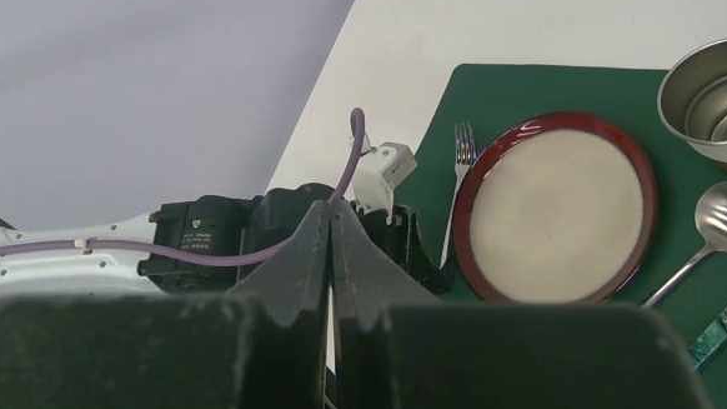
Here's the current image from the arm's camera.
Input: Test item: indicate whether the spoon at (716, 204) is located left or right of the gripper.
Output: right
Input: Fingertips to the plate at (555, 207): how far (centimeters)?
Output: 36.7 cm
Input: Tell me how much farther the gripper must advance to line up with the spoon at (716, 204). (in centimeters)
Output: 10.8 cm
